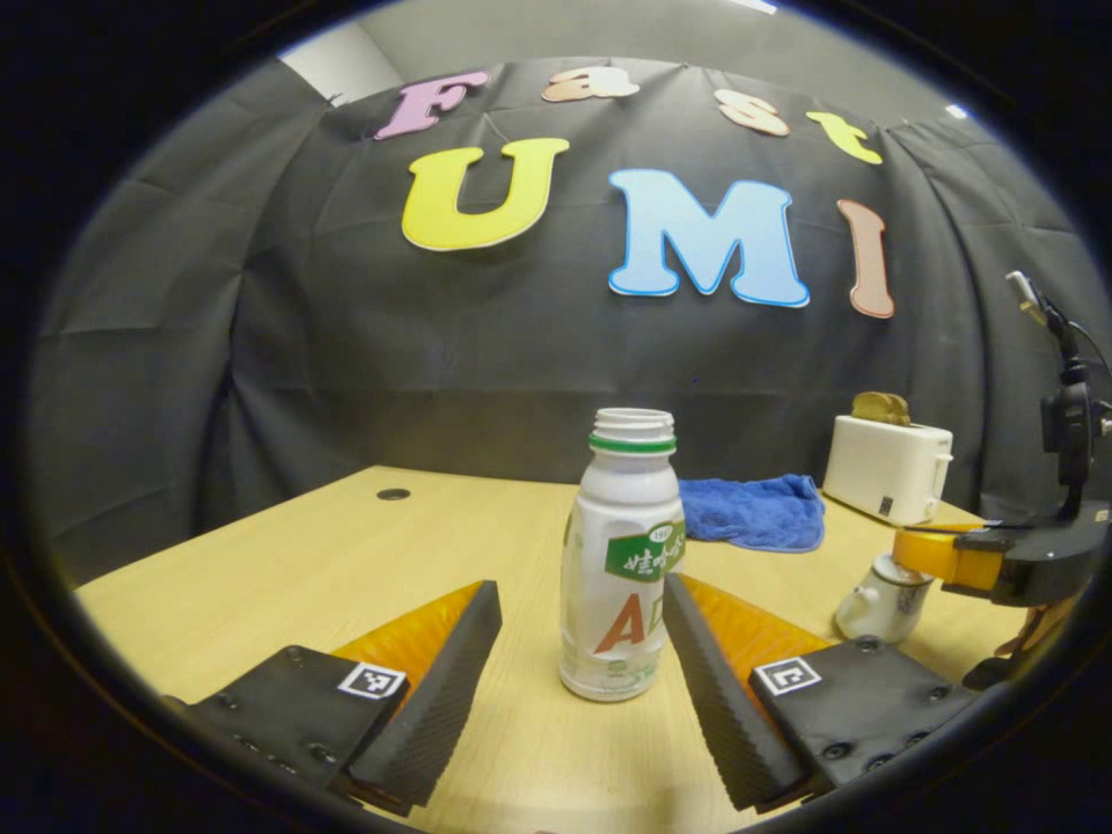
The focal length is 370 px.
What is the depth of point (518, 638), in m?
0.236
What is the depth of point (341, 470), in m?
0.657
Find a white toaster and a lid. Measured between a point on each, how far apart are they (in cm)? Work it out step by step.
White toaster: pixel (887, 459), depth ~ 43.8 cm
Lid: pixel (630, 430), depth ~ 15.6 cm
Offset in the image plane ~ 49.1 cm
Depth offset = 43.8 - 15.6 = 28.2 cm
Distance = sqrt(offset in the image plane**2 + depth offset**2) = sqrt(49.1**2 + 28.2**2) = 56.6 cm
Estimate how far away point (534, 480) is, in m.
0.652
